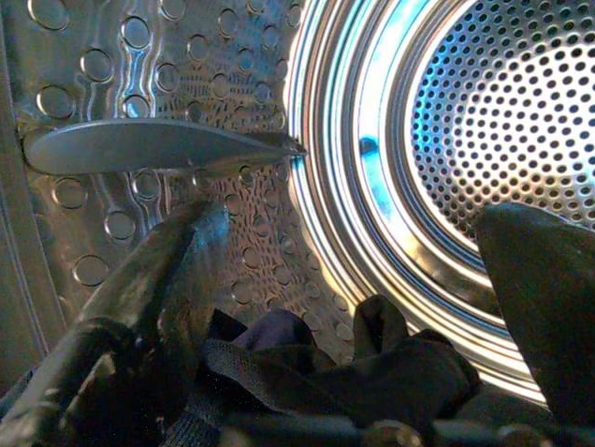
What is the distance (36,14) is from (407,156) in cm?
40.4

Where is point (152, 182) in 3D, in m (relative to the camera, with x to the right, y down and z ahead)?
(-0.119, -0.034, 0.309)

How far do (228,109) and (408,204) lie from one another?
257mm

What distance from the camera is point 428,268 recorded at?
0.47 metres

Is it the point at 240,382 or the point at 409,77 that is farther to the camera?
the point at 409,77

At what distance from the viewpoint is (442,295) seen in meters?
0.46

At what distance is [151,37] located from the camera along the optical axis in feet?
0.98

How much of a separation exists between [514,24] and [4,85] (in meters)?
0.47

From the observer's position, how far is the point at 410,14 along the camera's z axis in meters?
0.44

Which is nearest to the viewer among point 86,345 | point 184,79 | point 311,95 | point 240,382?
point 86,345

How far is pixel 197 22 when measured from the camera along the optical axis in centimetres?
33.5

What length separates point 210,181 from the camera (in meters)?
0.39

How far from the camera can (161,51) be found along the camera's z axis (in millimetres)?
309

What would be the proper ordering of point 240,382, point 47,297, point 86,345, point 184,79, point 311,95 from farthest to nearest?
1. point 311,95
2. point 184,79
3. point 47,297
4. point 240,382
5. point 86,345

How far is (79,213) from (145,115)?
0.329ft

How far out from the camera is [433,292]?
0.46 m

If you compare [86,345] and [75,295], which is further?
[75,295]

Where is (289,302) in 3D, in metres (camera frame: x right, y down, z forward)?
(-0.009, 0.092, 0.445)

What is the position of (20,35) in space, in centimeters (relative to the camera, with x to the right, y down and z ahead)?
(-16.1, -10.9, 21.6)

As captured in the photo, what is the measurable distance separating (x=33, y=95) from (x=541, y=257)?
0.898 ft

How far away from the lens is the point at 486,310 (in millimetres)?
423

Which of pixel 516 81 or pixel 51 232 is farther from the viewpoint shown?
pixel 516 81

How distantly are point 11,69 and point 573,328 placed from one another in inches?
11.09
